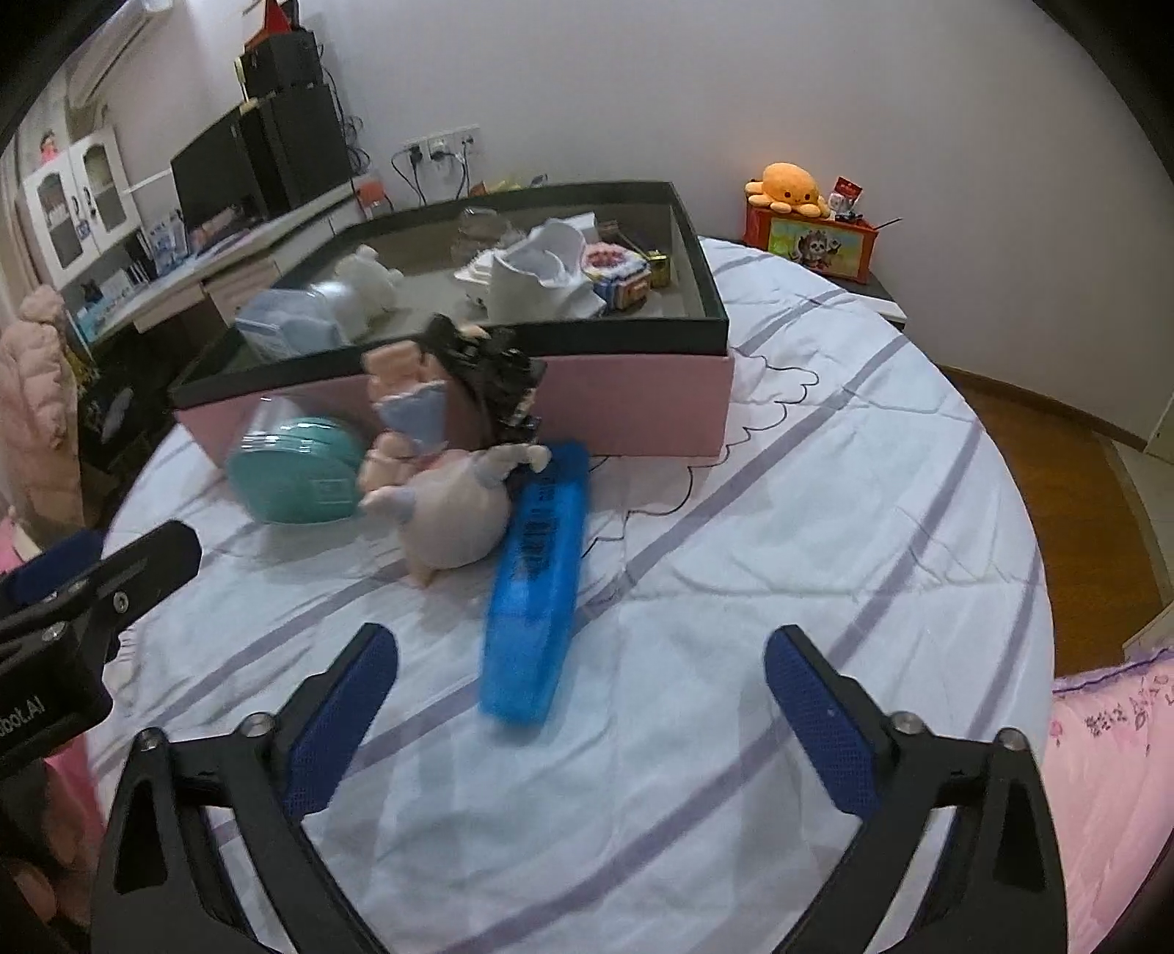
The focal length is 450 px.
[request] Guess how far the orange plush near [789, 188] is from the lens.
[reply] 79 centimetres.
[request] What is the distance between the camera and the blue flat case near [536, 580]?
[reply] 14 centimetres.
[request] Determine whether the blue flat case near [536, 580] is wider than 3.9 centimetres.
[reply] Nope.
[request] how far away is the teal round jar near [298, 470] from the camera in this shot
[reply] 15 centimetres.
